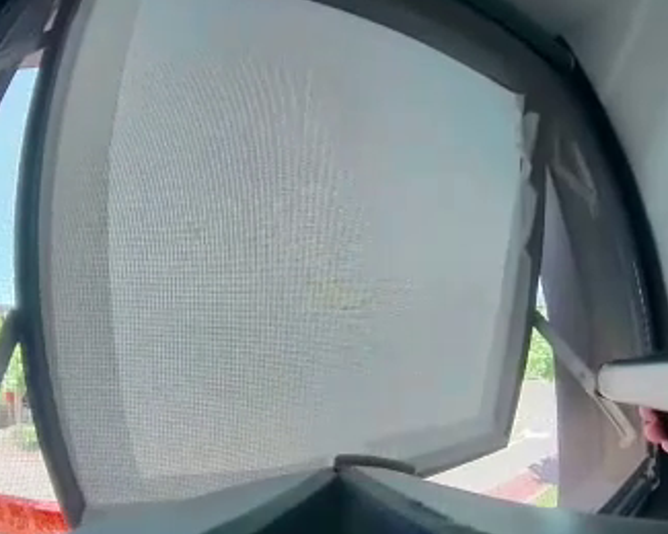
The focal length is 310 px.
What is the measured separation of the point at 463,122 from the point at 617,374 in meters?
0.500

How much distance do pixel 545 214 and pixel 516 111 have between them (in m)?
0.226

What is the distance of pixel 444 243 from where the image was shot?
1.659 feet

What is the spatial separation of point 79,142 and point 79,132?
0.043 ft

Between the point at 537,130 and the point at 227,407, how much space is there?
741 mm

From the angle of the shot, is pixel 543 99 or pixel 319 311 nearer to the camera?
pixel 319 311

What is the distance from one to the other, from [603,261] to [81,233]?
773mm

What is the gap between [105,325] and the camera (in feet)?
1.054

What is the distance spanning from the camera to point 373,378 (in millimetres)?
460

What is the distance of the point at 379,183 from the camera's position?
0.457 m

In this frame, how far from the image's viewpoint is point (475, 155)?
0.529 m

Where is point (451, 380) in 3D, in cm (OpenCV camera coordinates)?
(21.7, 20.7, 52.3)

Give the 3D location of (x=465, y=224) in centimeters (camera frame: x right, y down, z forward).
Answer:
(22.9, -7.8, 52.2)

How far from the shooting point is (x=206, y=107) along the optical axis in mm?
363

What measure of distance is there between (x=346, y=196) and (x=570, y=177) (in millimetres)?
445

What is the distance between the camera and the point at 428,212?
1.612 ft

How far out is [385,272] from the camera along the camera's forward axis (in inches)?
18.26

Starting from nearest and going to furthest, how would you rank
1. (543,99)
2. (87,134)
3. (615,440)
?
(87,134), (615,440), (543,99)

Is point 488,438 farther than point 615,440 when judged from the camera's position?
Yes

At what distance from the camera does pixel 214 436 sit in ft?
1.213

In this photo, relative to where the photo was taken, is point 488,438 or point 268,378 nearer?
point 268,378

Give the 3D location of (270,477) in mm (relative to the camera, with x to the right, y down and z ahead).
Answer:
(-98, 314, 397)

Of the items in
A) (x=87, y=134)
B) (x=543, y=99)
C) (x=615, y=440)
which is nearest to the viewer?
(x=87, y=134)
